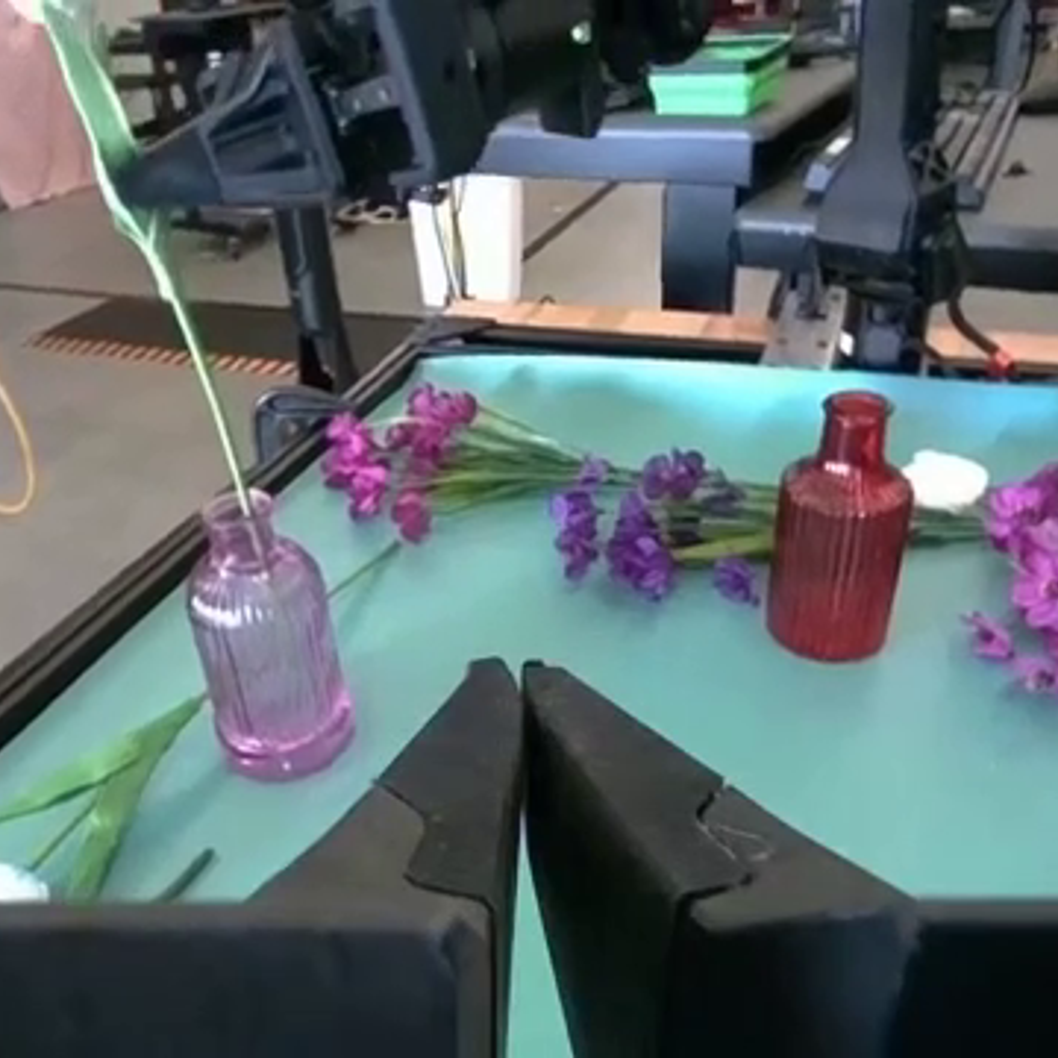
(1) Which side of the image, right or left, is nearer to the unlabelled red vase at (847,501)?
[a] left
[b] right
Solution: [b] right
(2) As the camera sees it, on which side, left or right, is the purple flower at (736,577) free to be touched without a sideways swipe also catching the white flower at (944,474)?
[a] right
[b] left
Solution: [b] left
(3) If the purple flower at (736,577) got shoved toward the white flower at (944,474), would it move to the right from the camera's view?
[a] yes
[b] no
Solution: [a] yes
